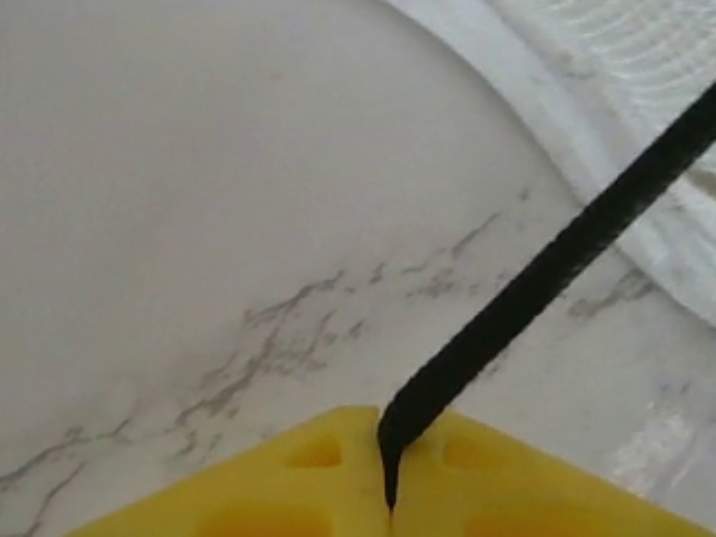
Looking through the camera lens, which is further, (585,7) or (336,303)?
(336,303)

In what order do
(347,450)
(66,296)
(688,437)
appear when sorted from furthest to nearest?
(688,437), (66,296), (347,450)

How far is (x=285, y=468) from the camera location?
80 mm

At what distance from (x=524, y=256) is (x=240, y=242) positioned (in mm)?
42

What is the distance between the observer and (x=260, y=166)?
122mm

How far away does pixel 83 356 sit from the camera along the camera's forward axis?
11.5cm

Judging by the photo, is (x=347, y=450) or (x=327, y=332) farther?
(x=327, y=332)

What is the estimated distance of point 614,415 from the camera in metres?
0.133

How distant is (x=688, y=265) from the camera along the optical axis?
0.127 metres

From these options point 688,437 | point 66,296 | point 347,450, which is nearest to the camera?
point 347,450

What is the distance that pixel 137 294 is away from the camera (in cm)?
11.7

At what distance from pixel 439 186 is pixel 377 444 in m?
0.055

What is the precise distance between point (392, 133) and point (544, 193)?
0.084 ft

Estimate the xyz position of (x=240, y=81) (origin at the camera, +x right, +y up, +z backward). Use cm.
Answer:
(-1.7, 2.6, -12.3)

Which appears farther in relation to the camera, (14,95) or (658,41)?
(14,95)

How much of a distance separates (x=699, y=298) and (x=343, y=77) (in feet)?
0.208

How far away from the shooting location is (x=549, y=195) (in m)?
0.133

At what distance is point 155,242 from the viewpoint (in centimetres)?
11.8

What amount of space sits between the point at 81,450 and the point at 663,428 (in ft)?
0.276

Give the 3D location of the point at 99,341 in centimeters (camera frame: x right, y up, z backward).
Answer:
(-3.3, -0.9, -11.5)

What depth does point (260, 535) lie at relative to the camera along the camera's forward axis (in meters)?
0.074

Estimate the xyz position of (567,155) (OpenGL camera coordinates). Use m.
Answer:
(0.031, 0.017, -0.129)

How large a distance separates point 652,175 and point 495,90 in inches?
2.38
